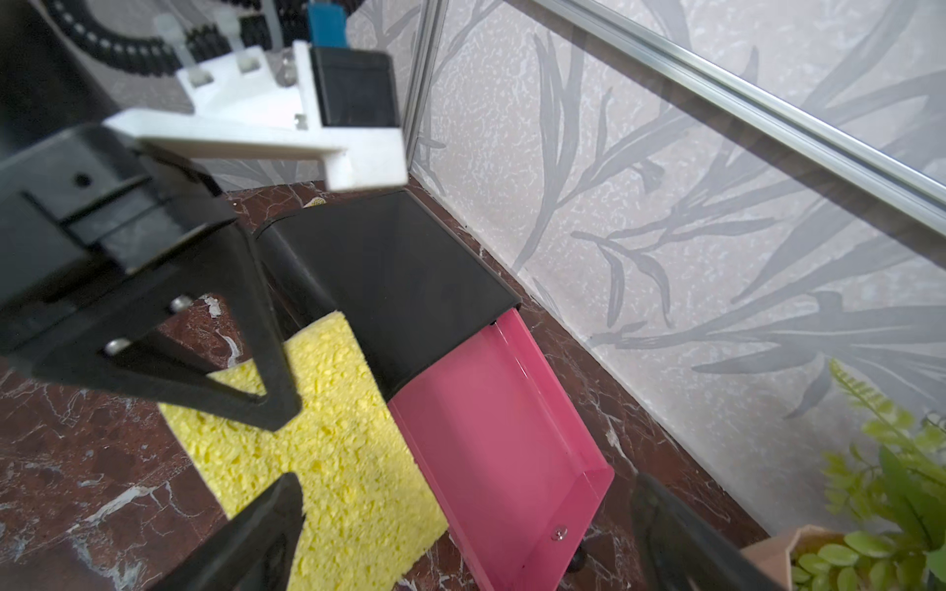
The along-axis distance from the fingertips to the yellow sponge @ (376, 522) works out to 3.1 centimeters.
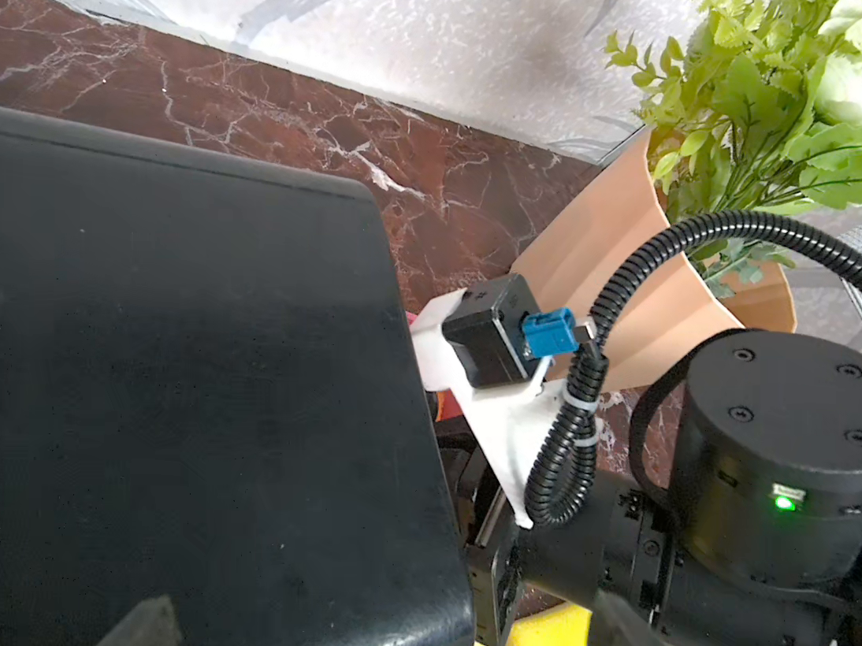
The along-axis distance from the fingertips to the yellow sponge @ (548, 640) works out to 18.7 centimeters.
